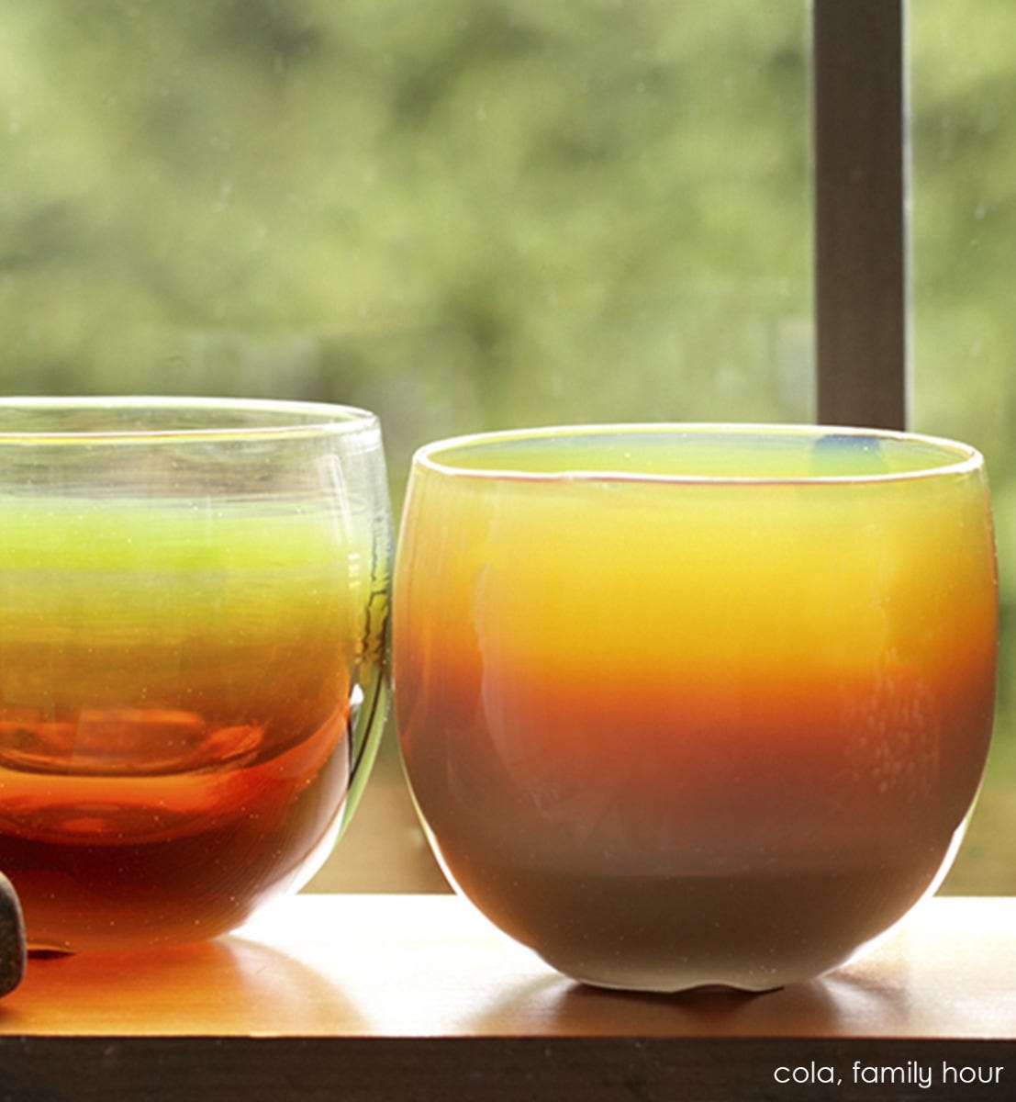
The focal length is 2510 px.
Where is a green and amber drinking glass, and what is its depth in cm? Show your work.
Pixel: (693, 689)
Opposite edges: (398, 698), (993, 680)
Apparent size = sqrt((993 - 398)^2 + (698 - 680)^2) = 595 px
True size: about 8.4 cm
Depth = focal length * true size / apparent size = 2510 * 8.4 / 595 = 35.4 cm
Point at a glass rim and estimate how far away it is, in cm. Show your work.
Pixel: (933, 469)
Opposite edges: (413, 456), (982, 456)
Apparent size = 982 - 413 = 569 px
True size: about 8.8 cm
Depth = focal length * true size / apparent size = 2510 * 8.8 / 569 = 38.8 cm
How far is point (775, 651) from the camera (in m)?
0.349
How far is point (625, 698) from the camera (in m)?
0.351
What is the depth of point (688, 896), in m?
0.356
